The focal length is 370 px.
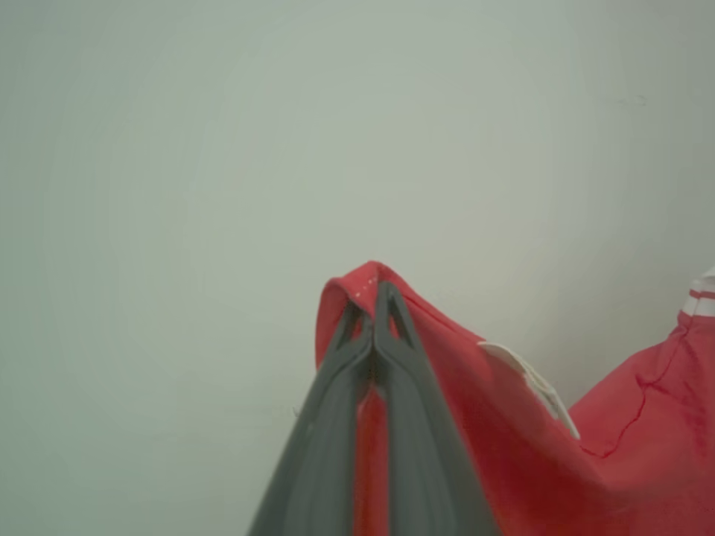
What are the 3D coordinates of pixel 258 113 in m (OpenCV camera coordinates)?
(-0.089, -0.139, 0.333)

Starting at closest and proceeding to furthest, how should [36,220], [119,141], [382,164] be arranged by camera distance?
1. [36,220]
2. [119,141]
3. [382,164]

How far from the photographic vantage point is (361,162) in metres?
0.36

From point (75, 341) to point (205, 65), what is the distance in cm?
26.0

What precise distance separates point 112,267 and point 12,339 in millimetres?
79

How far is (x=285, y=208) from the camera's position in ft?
1.00

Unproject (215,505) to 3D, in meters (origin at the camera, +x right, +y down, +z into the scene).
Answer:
(-0.118, 0.198, 0.293)

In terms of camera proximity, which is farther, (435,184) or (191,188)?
(435,184)

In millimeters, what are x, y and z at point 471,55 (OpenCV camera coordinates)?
(132, -247, 423)

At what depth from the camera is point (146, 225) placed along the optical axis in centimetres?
26.5

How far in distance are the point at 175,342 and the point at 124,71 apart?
0.25m

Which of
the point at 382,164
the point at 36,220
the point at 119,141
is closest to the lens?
the point at 36,220

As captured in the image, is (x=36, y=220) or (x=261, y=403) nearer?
(x=36, y=220)

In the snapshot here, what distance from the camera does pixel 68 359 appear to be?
25.2 centimetres

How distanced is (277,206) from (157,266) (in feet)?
0.33

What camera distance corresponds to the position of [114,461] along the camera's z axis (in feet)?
0.87

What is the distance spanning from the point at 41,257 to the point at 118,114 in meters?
0.15

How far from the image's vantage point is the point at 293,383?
31.1 centimetres

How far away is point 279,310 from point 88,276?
136 millimetres

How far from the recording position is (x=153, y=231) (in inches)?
10.53

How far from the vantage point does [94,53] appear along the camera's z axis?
0.33 m

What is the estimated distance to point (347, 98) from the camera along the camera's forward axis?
0.37 m

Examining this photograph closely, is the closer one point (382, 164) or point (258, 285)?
point (258, 285)
